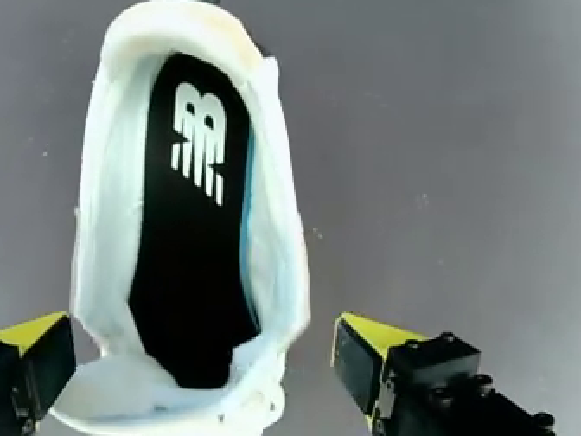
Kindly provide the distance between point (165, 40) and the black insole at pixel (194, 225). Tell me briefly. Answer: roughly 103 mm
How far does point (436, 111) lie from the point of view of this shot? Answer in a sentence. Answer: It's roughly 234 mm from the lens.
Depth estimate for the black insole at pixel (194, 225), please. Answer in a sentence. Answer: It's about 185 mm away.
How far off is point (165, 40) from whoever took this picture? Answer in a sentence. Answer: That's 103 mm.
